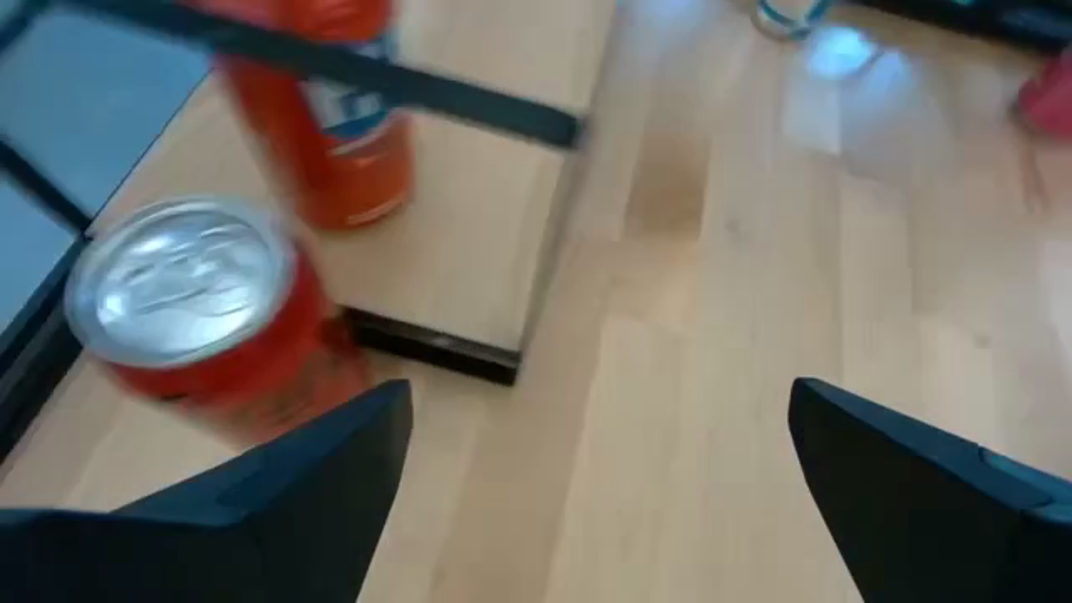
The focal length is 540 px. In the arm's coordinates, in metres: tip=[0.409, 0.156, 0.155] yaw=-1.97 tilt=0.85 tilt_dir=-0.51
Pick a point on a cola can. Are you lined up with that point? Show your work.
Cola can: at (185, 319)
Spot straight below the gripper: (523, 514)
Offset right in the picture ≈ -0.102 m
Offset up in the picture ≈ 0.032 m
Picture right, in the arm's axes = (cos(yaw), sin(yaw)) = (cos(-1.97), sin(-1.97)) = (-0.389, -0.921)
Picture up, in the arm's axes = (-sin(yaw), cos(yaw)) = (0.921, -0.389)
Move = offset right × picture right + offset up × picture up = -0.102 × (-0.389, -0.921) + 0.032 × (0.921, -0.389) = (0.069, 0.081) m
New position = tip + move = (0.409, 0.156) + (0.069, 0.081) = (0.478, 0.237) m
Distance to move = √(0.069² + 0.081²) = 0.106 m
Lined up (within 0.02 m)? 0.106 ≥ 0.02, so no
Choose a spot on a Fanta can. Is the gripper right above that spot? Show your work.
Fanta can: at (335, 118)
Spot straight below the gripper: (523, 514)
Offset right in the picture ≈ -0.077 m
Offset up in the picture ≈ 0.113 m
Picture right, in the arm's axes = (cos(yaw), sin(yaw)) = (cos(-1.97), sin(-1.97)) = (-0.389, -0.921)
Picture up, in the arm's axes = (-sin(yaw), cos(yaw)) = (0.921, -0.389)
Move = offset right × picture right + offset up × picture up = -0.077 × (-0.389, -0.921) + 0.113 × (0.921, -0.389) = (0.134, 0.027) m
New position = tip + move = (0.409, 0.156) + (0.134, 0.027) = (0.543, 0.183) m
Distance to move = √(0.134² + 0.027²) = 0.137 m
Lined up (within 0.02 m)? 0.137 ≥ 0.02, so no
